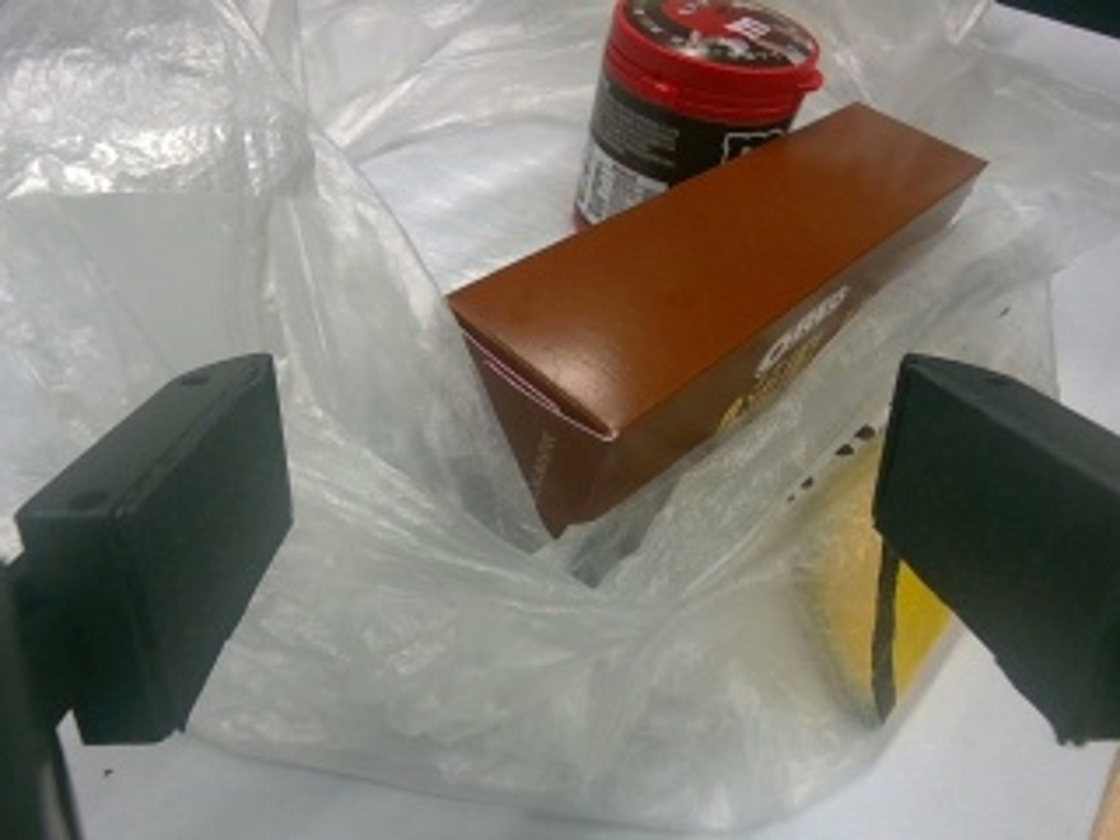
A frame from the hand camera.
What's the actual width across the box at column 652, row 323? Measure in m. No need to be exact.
0.06
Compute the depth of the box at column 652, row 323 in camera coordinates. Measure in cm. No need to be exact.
16
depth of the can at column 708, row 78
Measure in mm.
213
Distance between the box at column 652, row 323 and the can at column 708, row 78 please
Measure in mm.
96
